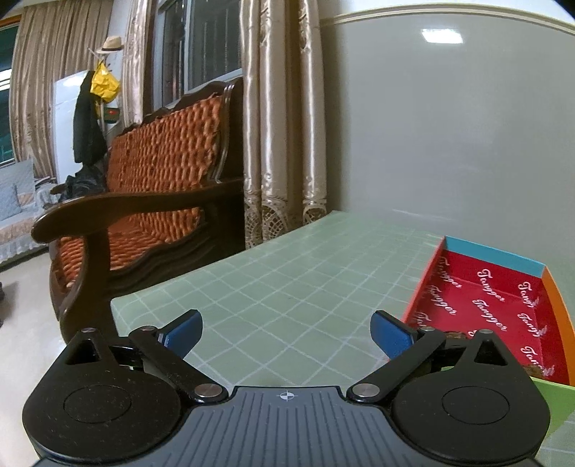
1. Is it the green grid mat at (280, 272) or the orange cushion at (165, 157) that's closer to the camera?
The green grid mat.
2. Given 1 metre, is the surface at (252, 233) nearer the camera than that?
Yes.
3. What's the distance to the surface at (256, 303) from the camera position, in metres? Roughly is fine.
About 0.29 metres.
